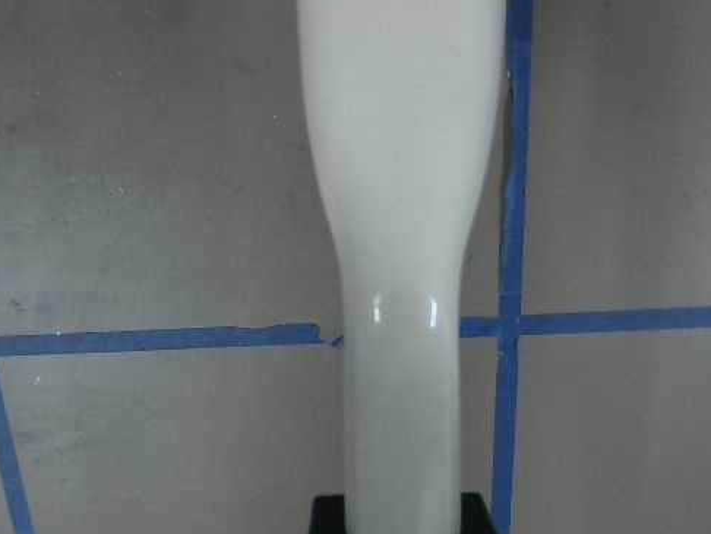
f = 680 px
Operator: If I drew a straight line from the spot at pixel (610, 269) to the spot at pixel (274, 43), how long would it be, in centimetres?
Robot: Roughly 16.8 cm in a straight line.
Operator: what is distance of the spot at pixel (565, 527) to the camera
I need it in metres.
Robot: It's roughly 0.334 m from the lens.
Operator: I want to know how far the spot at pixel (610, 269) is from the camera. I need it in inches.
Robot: Roughly 11.5 in.
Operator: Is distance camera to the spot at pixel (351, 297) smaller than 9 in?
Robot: Yes.
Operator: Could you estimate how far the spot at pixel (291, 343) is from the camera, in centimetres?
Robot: Somewhere near 30.2 cm.
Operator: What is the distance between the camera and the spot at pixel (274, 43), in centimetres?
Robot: Close to 26.5 cm.
